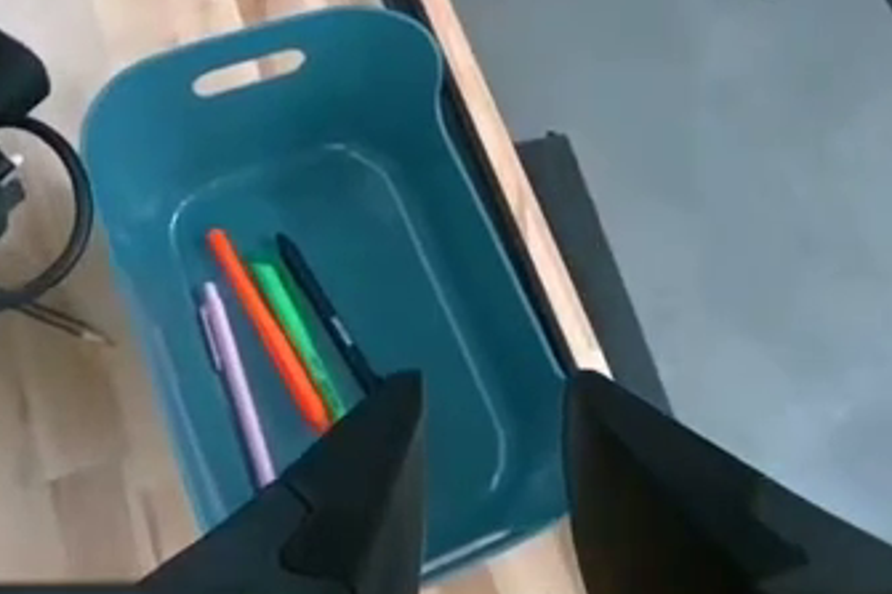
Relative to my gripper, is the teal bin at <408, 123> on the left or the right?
left
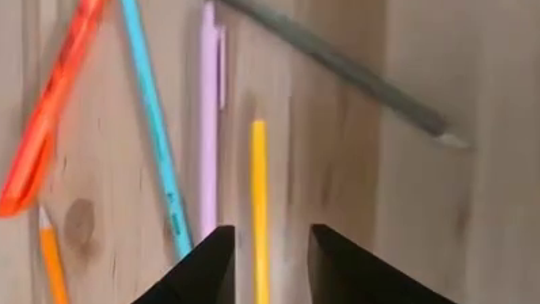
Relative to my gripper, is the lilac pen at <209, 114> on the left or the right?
left
